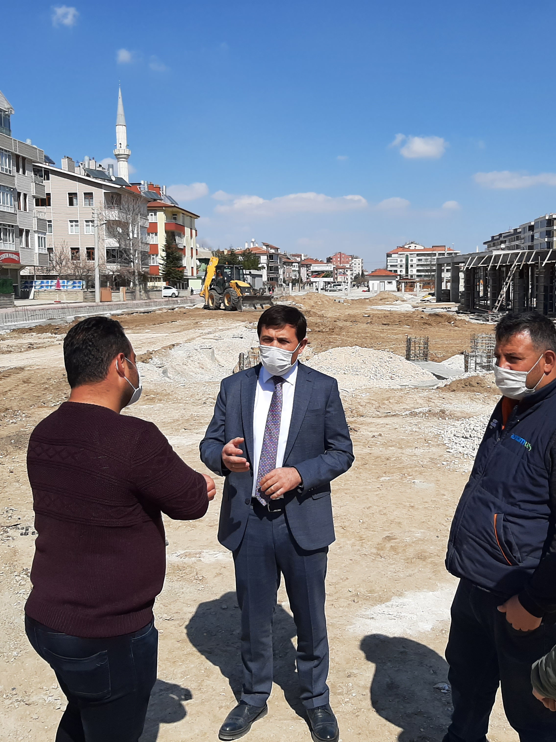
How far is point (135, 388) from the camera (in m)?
2.045
